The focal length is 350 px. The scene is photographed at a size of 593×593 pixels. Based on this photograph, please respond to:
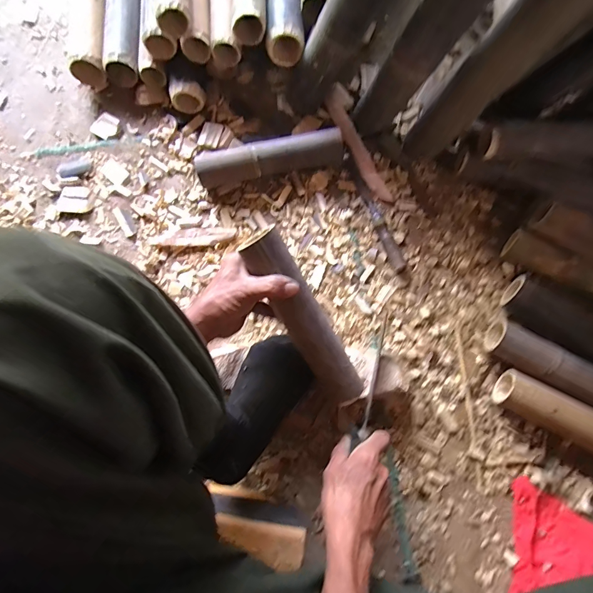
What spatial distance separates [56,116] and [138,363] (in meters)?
0.78

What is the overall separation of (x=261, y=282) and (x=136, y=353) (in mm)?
256

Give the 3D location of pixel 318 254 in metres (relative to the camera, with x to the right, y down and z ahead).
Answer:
(0.040, -0.075, 0.636)

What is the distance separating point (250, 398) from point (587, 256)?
22.24 inches

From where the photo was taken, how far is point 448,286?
2.054 feet

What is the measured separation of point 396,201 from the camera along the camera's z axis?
2.155 ft

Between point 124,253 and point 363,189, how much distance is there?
45.4 cm

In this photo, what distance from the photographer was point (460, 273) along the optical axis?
2.068ft

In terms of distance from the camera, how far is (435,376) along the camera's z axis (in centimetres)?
59.3

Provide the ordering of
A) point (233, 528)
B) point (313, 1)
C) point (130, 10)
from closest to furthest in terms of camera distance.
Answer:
1. point (233, 528)
2. point (313, 1)
3. point (130, 10)

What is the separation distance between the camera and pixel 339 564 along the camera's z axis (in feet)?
1.22

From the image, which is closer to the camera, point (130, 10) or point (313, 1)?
point (313, 1)

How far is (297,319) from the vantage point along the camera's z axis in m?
0.47

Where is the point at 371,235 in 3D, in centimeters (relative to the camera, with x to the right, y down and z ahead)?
(13.7, -11.2, 64.8)

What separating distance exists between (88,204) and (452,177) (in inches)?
26.63

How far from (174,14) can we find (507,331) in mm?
735

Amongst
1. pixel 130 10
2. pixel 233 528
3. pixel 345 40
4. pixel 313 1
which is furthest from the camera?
pixel 130 10

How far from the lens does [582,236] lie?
54.7 cm

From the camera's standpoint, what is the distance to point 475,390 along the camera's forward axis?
0.58 meters

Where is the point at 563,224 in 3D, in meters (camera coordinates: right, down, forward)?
(0.412, -0.112, 0.547)

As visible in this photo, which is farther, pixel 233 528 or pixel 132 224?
pixel 132 224

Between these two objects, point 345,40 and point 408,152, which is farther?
point 408,152

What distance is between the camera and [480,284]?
625 millimetres
